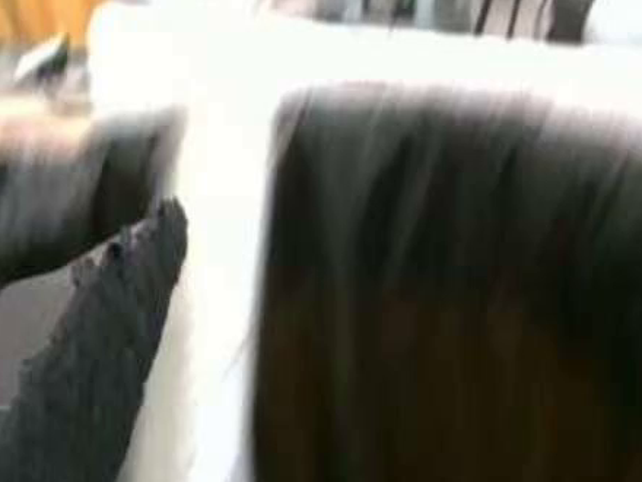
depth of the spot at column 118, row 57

It's roughly 20.9 in from the lens.

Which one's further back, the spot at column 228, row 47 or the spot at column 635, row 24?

The farther one is the spot at column 635, row 24.

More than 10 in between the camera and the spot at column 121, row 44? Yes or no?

Yes.

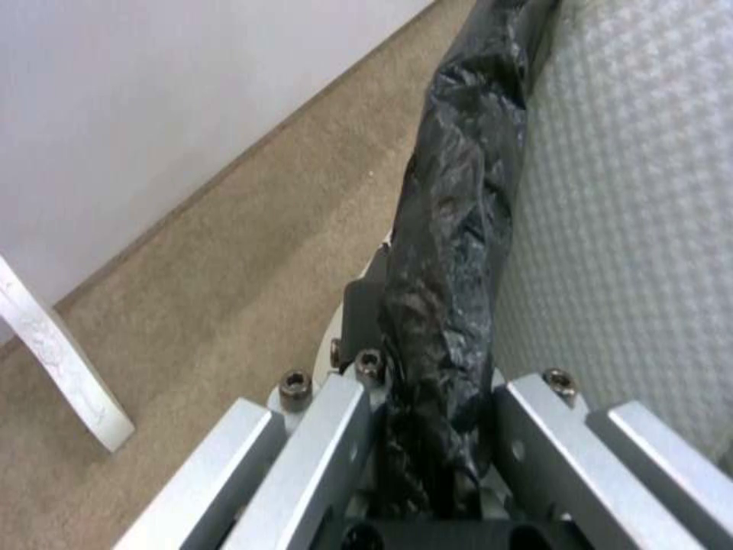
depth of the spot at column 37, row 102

It's roughly 11.3 in from the lens.

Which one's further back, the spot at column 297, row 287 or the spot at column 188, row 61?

The farther one is the spot at column 297, row 287.

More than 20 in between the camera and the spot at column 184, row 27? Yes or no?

No.

